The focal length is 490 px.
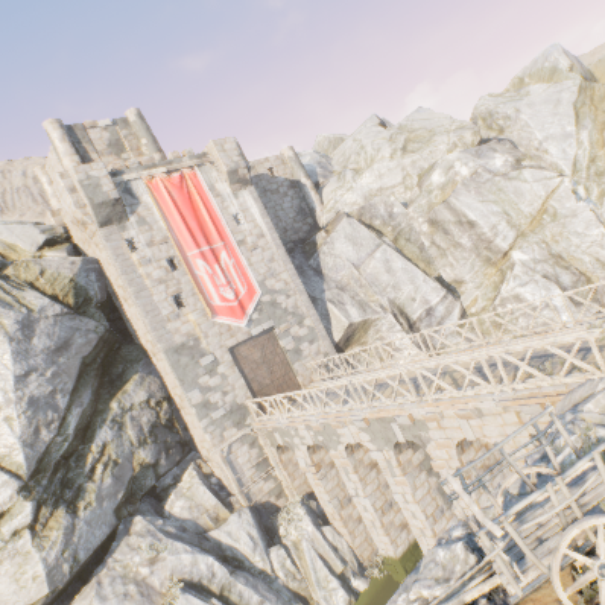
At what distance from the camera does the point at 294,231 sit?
33.5 m

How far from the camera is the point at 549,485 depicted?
17.2ft

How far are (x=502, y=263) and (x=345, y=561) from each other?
1890 centimetres

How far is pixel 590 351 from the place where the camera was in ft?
40.6

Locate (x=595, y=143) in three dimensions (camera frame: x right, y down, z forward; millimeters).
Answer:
(17813, -9672, 27918)

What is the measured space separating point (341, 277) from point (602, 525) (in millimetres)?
26813

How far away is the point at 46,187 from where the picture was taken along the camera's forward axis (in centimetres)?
3358

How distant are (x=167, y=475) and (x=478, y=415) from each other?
1665 cm

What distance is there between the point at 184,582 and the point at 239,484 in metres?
4.98

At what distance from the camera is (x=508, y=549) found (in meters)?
6.12

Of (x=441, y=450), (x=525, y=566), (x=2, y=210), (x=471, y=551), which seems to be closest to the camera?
(x=525, y=566)

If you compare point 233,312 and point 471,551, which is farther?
point 233,312

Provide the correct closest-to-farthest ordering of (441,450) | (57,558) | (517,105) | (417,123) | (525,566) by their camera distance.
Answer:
(525,566) → (441,450) → (57,558) → (517,105) → (417,123)

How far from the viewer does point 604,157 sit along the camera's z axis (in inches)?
1080

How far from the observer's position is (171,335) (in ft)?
80.0

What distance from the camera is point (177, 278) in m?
25.3

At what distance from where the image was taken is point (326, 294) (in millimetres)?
30979

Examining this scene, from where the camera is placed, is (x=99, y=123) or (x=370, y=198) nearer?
(x=99, y=123)

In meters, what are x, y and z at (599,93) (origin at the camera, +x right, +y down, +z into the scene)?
(19.22, -13.51, 29.64)

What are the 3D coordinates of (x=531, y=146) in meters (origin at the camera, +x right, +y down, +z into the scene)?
(14.57, -9.90, 29.55)

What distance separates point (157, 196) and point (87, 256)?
502 cm

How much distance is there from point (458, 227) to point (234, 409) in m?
17.8

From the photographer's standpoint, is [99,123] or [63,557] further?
[99,123]
